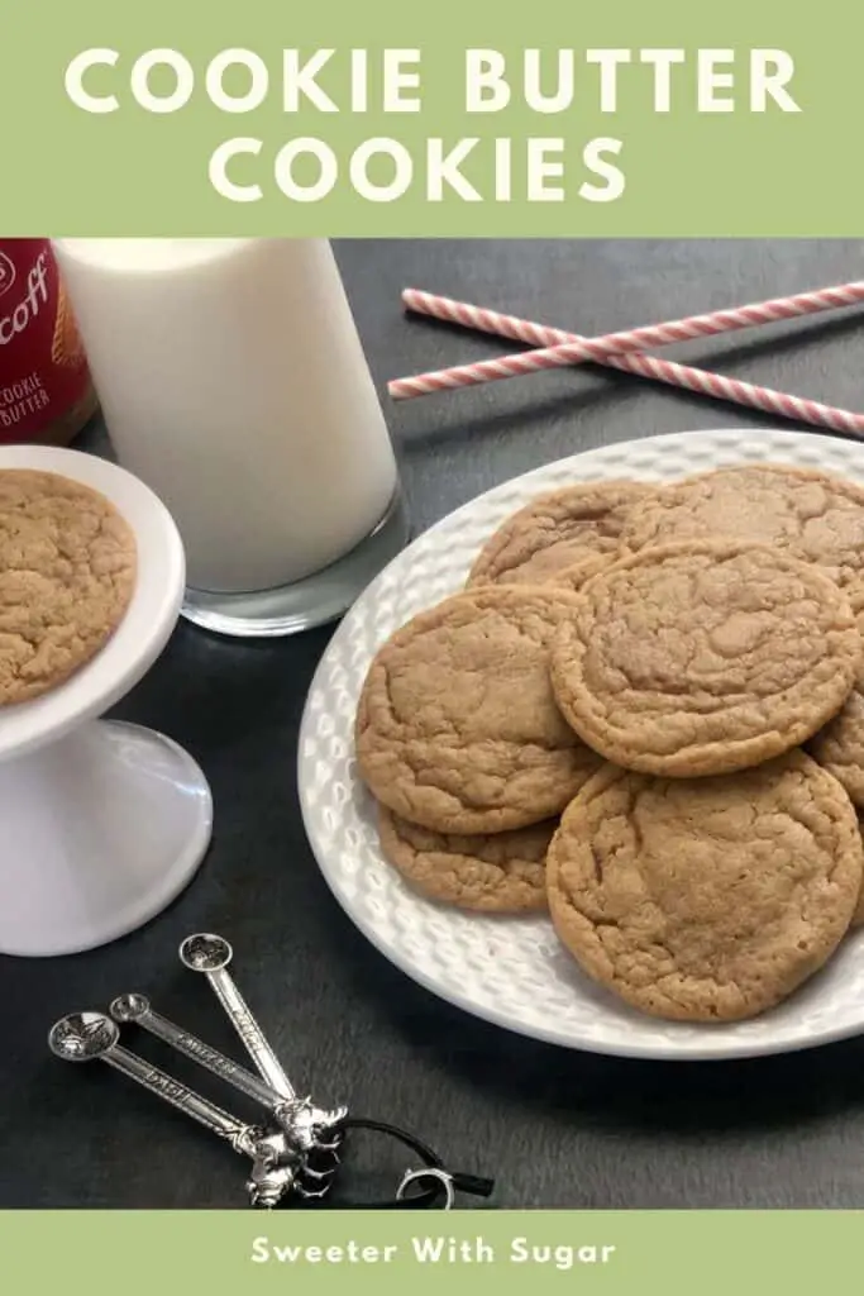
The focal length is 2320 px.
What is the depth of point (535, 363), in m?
0.718
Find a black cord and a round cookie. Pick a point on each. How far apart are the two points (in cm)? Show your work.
Black cord: pixel (428, 1165), depth ≈ 53.6 cm
Round cookie: pixel (472, 715), depth ≈ 57.2 cm
Offset in the image plane ≈ 10.3 cm
Depth offset = 57.2 - 53.6 = 3.6 cm
Straight-line distance = √(offset in the image plane² + depth offset²) = √(10.3² + 3.6²) = 10.9 cm
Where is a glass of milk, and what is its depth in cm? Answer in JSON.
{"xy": [246, 418], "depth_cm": 60.6}
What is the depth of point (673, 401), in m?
0.708
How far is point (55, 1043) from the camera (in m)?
0.572
